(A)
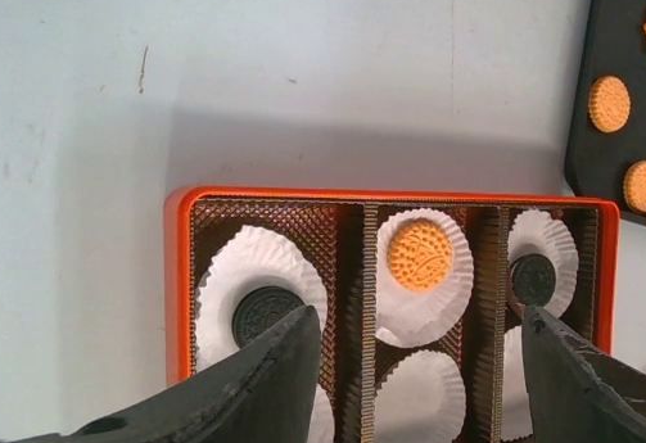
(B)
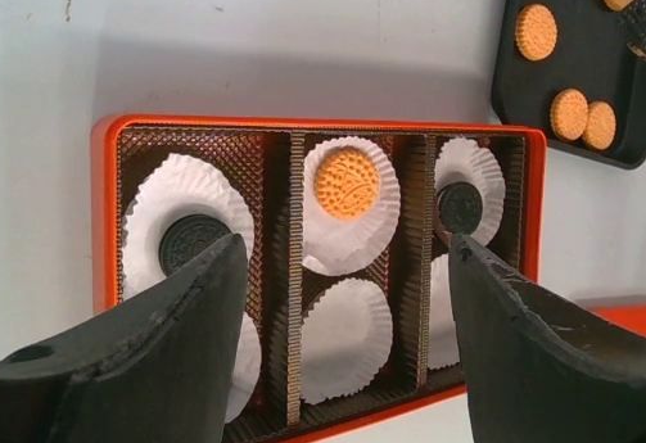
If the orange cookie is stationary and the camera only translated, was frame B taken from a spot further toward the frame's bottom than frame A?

yes

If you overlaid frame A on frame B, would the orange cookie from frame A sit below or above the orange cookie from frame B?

below

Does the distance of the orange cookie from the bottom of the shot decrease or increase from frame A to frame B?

increase

